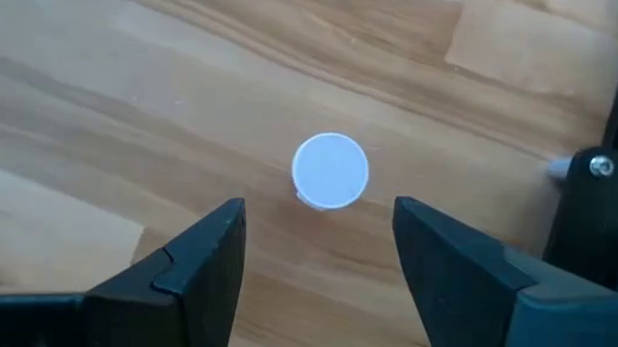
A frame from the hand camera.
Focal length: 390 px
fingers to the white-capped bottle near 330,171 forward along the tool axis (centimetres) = 2.2
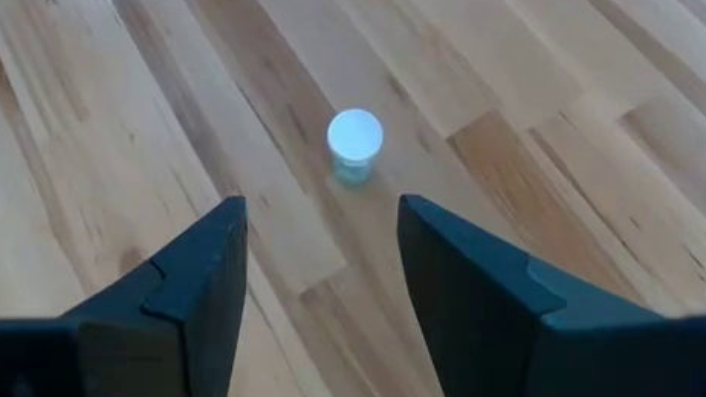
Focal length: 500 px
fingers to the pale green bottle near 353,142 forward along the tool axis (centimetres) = 12.7
